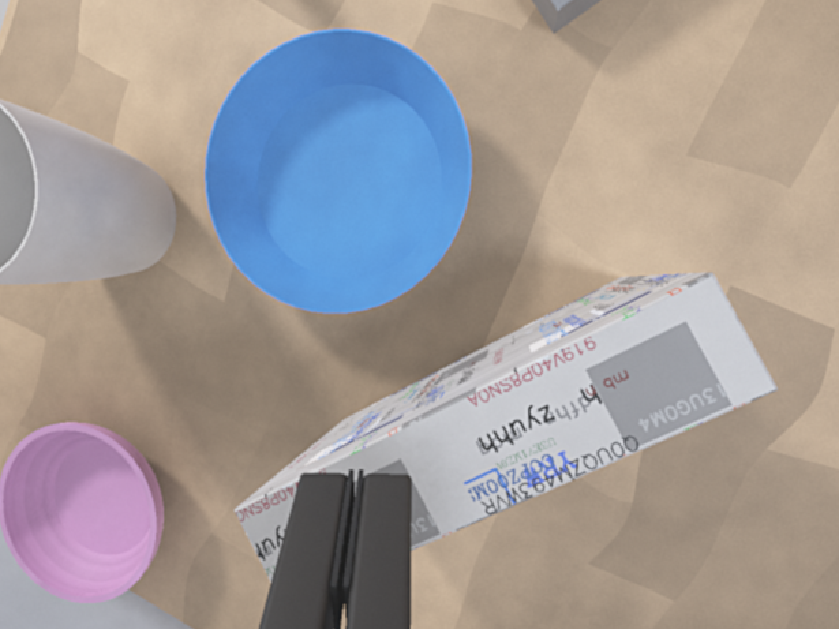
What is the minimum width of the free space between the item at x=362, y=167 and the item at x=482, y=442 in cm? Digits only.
4
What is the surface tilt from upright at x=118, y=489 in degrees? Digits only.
90
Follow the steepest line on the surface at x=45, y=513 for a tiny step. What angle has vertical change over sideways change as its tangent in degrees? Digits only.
42
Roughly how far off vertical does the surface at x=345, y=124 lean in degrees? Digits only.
90
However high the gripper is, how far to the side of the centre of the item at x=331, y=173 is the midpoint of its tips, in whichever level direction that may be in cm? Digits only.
11
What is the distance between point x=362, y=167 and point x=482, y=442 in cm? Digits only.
16
